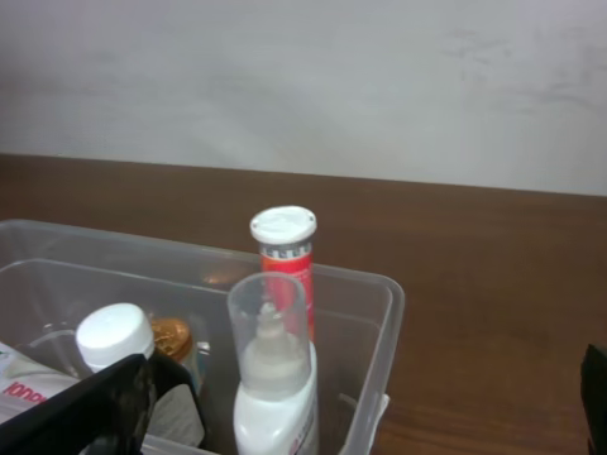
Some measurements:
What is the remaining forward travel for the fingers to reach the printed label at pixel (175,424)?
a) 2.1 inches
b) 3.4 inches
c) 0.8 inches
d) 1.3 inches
b

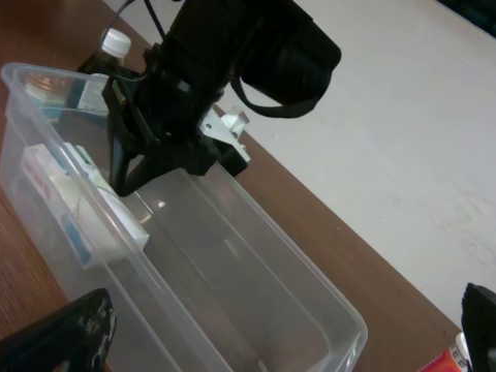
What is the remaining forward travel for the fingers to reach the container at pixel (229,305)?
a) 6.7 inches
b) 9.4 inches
a

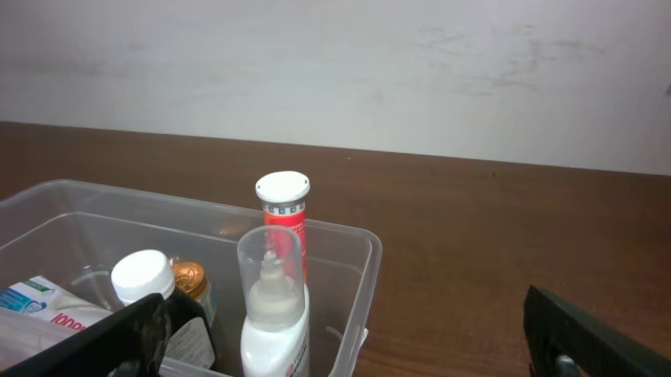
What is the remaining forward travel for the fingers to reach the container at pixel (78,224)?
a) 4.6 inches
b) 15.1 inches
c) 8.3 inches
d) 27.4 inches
c

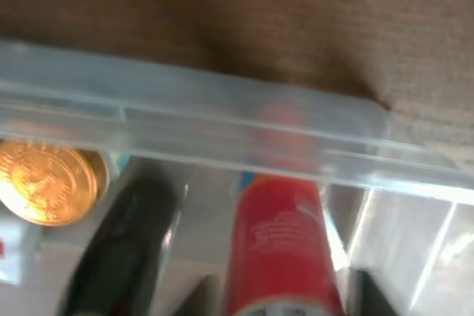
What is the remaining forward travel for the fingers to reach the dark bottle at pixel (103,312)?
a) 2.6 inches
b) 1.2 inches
b

